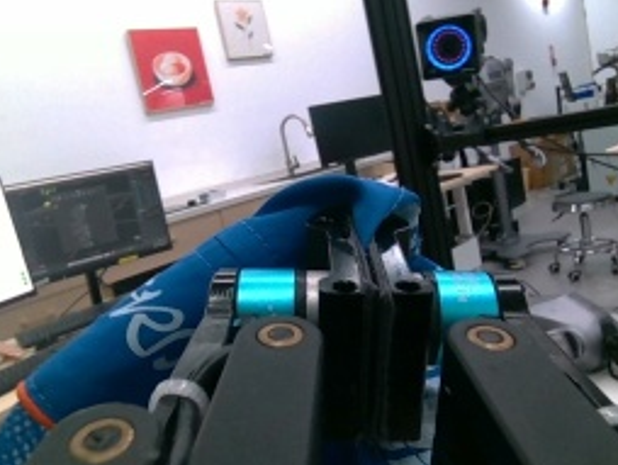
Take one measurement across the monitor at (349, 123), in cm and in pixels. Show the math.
True span ≈ 35.2 cm
Edge pixels: (345, 100), (356, 160)
Apparent span = √((356 − 345)² + (160 − 100)²) = 61 px
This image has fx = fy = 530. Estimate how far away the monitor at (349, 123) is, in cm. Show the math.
Depth = focal length × true span ÷ apparent span = 530 × 35.2 ÷ 61 = 305.8 cm
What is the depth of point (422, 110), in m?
1.306
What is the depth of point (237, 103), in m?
3.497
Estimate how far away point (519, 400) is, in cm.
6.1
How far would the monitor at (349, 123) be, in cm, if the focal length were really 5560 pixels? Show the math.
Depth = focal length × true span ÷ apparent span = 5560 × 35.2 ÷ 61 = 3208.4 cm
